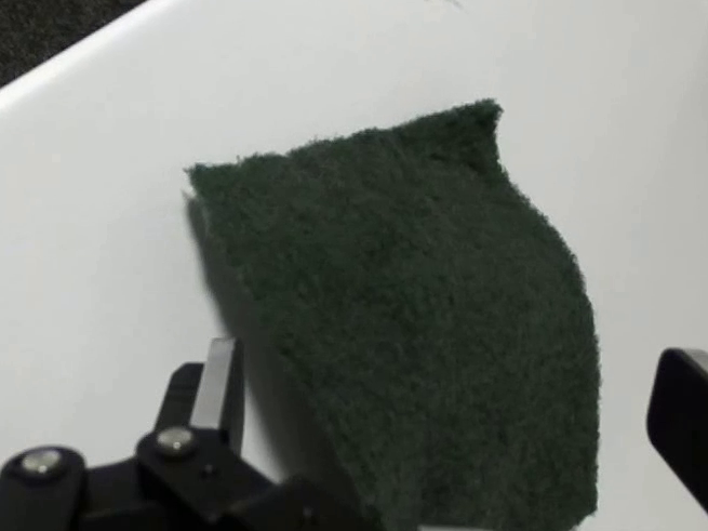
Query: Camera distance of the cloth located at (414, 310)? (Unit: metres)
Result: About 0.185 m
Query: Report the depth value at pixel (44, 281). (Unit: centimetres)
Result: About 14.4 cm
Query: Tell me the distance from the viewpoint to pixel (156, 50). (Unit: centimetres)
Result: About 16.9 cm
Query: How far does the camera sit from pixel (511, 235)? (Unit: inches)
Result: About 9.0 in
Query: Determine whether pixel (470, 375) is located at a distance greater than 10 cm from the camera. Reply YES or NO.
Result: YES
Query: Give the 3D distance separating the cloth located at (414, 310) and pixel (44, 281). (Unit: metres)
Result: About 0.087 m
